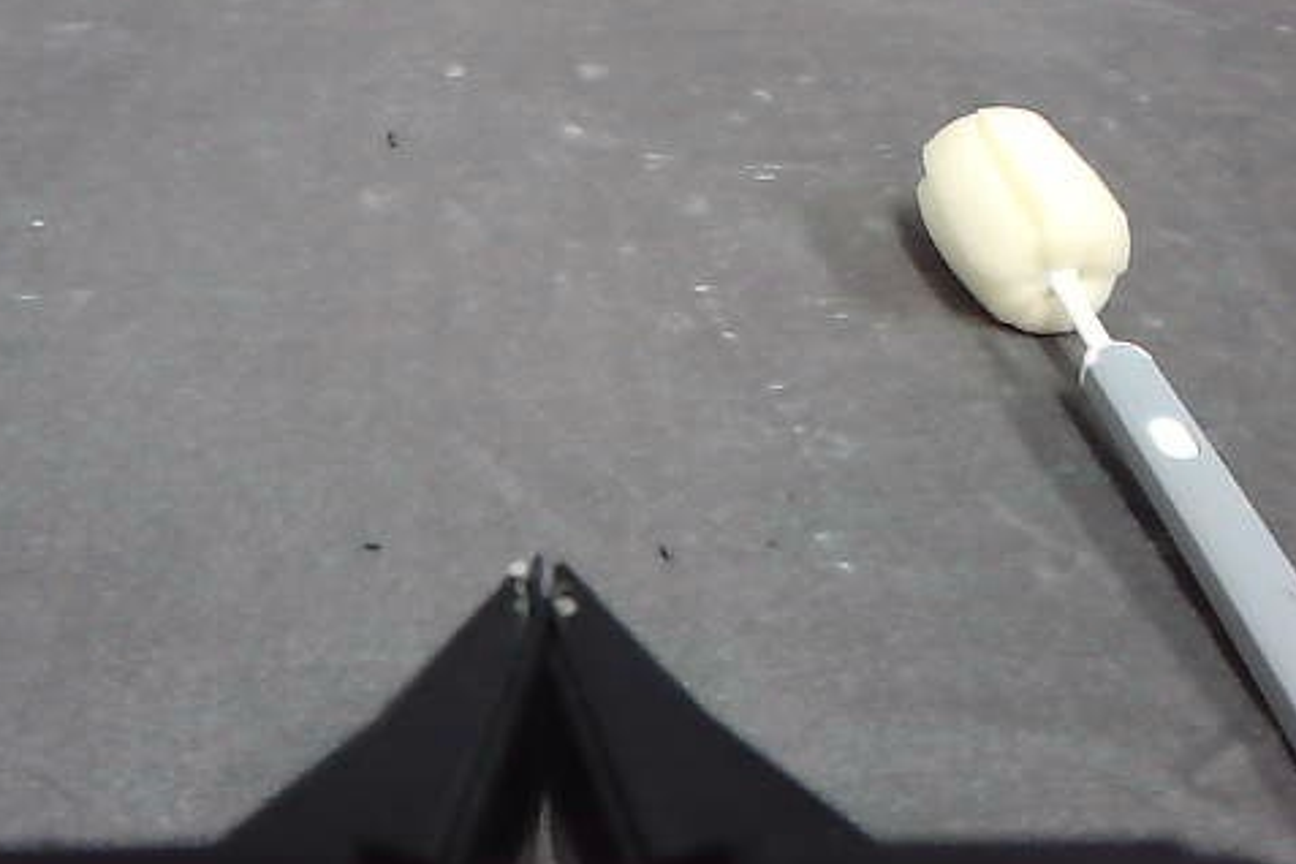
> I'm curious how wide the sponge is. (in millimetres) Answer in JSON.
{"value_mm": 53}
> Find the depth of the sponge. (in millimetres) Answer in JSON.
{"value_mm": 391}
